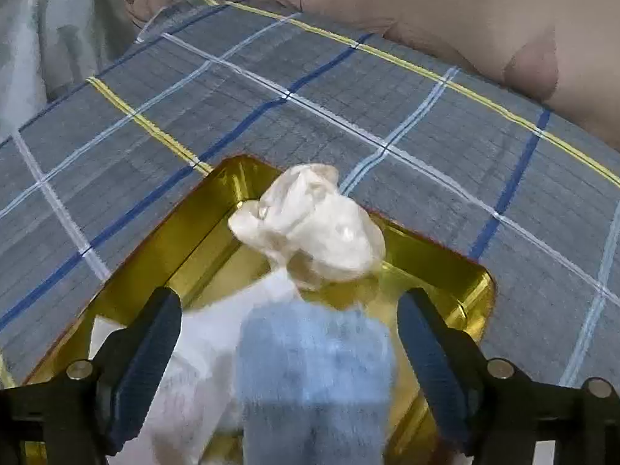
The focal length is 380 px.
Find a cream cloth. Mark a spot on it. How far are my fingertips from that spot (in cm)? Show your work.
Where the fingertips would meet: at (291, 299), depth ≈ 12.9 cm
Cream cloth: at (309, 233), depth ≈ 16.9 cm
Forward = object depth − fingertip depth = 16.9 − 12.9 = 4.0 cm
Right of the fingertips ≈ 0.8 cm
Down from the fingertips ≈ -1.9 cm
Total distance = √(forward² + right² + down²) = √(4.0² + 0.8² + (-1.9)²) = 4.5 cm
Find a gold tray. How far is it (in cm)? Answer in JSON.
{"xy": [198, 245], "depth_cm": 24.1}
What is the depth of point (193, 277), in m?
0.233
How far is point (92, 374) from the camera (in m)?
0.070
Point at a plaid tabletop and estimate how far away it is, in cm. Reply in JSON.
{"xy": [474, 159], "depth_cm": 28.1}
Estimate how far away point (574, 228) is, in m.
0.235
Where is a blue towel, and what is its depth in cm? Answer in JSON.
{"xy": [315, 423], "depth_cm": 12.1}
